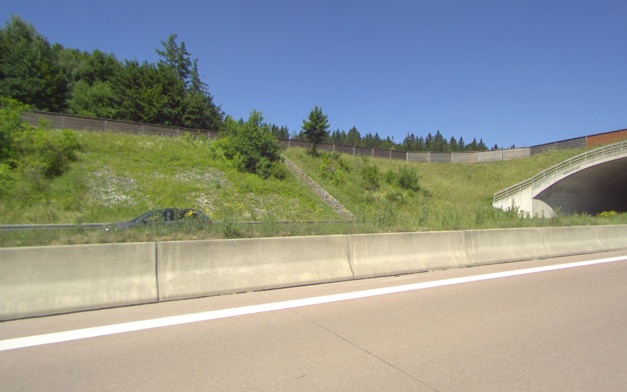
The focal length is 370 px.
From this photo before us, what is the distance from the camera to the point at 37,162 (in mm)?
26181

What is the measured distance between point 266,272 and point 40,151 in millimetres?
29640

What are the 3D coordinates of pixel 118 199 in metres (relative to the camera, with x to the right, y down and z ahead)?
(-14.71, 0.25, 27.57)

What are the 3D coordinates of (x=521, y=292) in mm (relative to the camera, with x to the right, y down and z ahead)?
(3456, 1541, 6283)

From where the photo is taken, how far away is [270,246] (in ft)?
20.8

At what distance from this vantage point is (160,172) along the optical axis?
1334 inches

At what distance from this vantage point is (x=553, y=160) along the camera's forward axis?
54529 millimetres

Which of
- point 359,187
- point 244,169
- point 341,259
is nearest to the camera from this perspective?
point 341,259

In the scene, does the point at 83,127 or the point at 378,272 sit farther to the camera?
the point at 83,127

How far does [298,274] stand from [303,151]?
148 feet

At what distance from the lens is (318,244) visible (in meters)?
6.95

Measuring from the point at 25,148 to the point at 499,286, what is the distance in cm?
3466

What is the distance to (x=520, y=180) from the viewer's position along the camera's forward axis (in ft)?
175

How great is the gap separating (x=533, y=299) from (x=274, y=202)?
2958 centimetres

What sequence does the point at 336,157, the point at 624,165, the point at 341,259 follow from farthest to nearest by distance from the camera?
the point at 624,165, the point at 336,157, the point at 341,259

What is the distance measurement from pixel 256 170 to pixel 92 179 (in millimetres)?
15434

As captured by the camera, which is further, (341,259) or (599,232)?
(599,232)

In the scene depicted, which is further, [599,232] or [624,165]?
[624,165]

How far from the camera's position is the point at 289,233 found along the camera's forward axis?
6855 millimetres

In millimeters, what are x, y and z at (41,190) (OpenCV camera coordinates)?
(-18335, -378, 24543)

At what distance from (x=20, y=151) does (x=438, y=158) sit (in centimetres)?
5982

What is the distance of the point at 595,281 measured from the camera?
23.9 ft

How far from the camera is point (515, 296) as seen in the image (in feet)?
19.8
